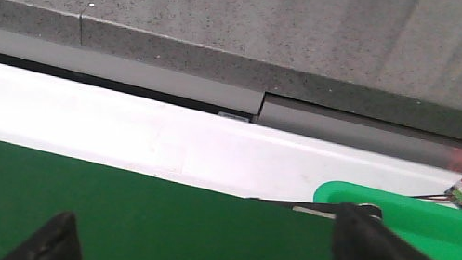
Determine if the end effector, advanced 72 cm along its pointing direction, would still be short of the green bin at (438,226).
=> No.
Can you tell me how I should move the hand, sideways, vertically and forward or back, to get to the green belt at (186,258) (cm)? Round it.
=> Left: 2 cm / down: 14 cm / forward: 18 cm.
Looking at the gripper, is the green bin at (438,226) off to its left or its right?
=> Right.
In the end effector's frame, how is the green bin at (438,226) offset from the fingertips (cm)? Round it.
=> Right: 23 cm / down: 19 cm / forward: 30 cm.
